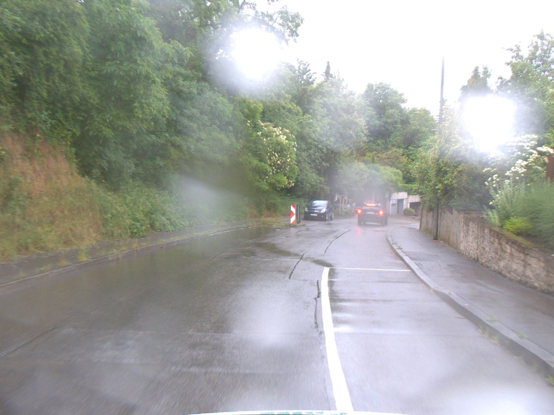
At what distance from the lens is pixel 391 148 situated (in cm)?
7984

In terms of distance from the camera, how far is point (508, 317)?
6918 millimetres

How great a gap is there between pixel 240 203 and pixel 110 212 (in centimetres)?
1461

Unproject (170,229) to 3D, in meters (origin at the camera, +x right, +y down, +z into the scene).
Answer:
(-4.09, 0.80, 21.49)

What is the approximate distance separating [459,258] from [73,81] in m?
11.6

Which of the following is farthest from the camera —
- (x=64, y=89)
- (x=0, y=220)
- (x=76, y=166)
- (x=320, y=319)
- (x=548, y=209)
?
(x=76, y=166)

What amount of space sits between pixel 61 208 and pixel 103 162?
3918 mm

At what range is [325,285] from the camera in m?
10.2

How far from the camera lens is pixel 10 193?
42.4 ft

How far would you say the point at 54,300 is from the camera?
14.4 meters

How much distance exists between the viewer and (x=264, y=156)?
34.0 meters

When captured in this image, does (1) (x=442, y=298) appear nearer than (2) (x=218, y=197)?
Yes

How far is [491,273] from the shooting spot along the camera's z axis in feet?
38.5

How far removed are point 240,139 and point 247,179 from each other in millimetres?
2525

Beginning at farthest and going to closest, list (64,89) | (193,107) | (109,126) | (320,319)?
1. (193,107)
2. (109,126)
3. (64,89)
4. (320,319)

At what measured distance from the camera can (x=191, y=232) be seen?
21.2m

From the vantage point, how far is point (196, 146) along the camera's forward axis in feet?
91.0

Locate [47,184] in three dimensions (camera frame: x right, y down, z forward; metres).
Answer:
(-6.16, -0.59, 14.98)

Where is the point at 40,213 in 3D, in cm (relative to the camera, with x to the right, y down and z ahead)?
(-577, 14, 1362)

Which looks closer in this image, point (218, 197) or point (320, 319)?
point (320, 319)

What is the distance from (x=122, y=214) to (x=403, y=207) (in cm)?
6594

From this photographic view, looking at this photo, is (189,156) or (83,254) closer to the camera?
(83,254)

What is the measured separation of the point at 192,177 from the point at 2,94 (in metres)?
16.2
